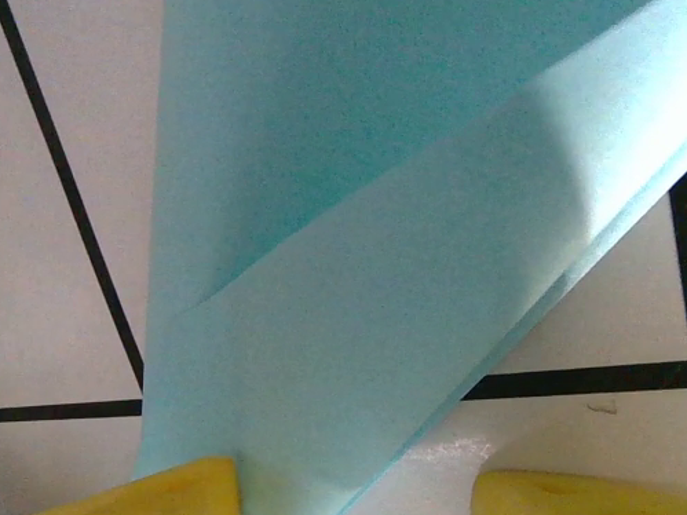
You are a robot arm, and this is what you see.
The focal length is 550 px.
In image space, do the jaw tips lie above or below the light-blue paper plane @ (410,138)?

The jaw tips appear below the light-blue paper plane @ (410,138) in the camera image.

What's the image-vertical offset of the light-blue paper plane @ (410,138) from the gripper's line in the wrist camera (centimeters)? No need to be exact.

Move 6 centimeters up.

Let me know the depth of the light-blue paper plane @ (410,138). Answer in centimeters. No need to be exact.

The depth is 7 centimeters.

